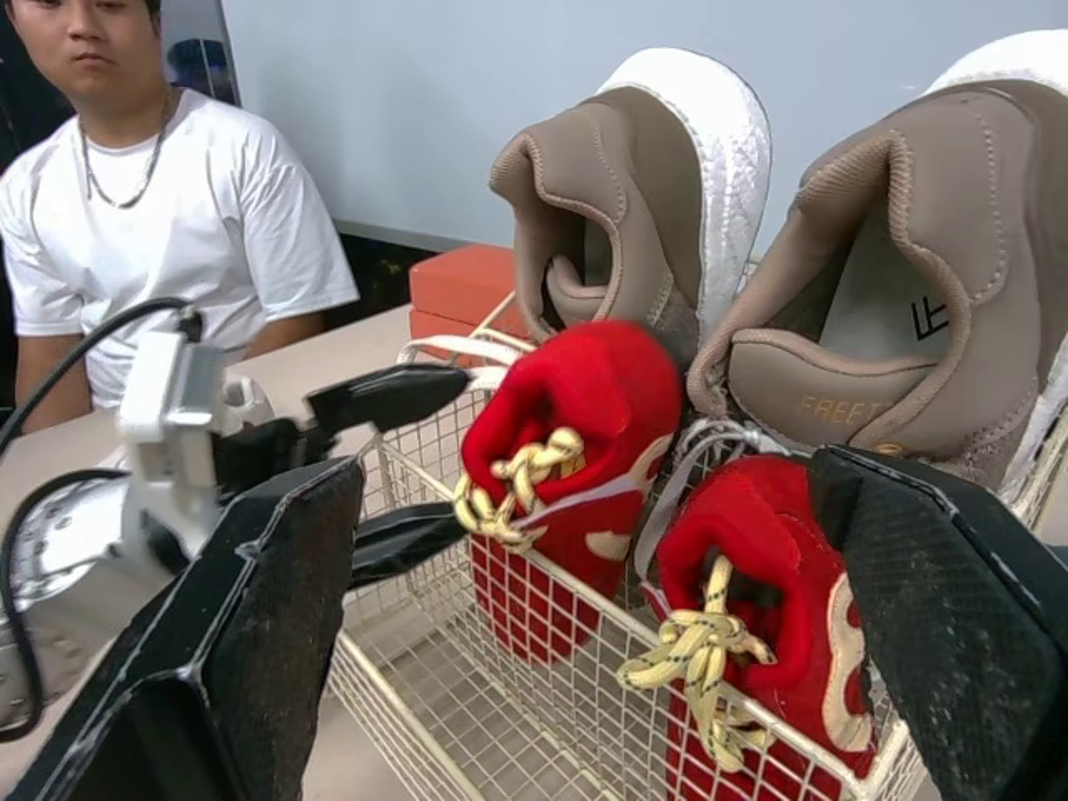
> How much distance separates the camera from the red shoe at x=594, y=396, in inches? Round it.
8
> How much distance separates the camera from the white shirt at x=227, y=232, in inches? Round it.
35
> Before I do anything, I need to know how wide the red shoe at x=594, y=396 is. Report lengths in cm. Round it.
7
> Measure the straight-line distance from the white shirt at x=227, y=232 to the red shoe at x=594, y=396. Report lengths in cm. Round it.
84
